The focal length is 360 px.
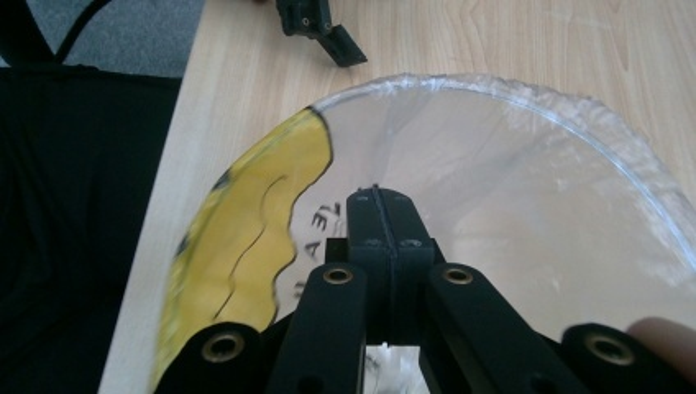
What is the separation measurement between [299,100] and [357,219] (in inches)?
8.55

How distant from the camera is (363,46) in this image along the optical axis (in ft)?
1.042

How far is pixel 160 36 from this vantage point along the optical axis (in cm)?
102.2

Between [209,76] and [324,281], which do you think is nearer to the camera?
[324,281]

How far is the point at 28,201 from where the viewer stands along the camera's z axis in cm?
32.1

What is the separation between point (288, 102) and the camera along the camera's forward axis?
293mm

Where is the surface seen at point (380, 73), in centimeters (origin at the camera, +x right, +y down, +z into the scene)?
(2.9, -10.8, 31.2)

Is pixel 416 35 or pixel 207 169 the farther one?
pixel 416 35

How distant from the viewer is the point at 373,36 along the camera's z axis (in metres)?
0.323

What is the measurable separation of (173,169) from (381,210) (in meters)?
0.210

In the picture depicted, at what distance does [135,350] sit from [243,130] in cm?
16.9

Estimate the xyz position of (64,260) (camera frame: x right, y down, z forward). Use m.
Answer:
(-0.264, 0.059, 0.331)

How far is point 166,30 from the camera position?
3.384ft

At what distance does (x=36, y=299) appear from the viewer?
0.313m

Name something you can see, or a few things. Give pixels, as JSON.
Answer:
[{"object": "jug", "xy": [508, 155]}]

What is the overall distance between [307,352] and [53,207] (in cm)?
38.6

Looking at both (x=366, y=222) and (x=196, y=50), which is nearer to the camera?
(x=366, y=222)

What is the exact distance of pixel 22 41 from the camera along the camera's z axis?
0.418 meters
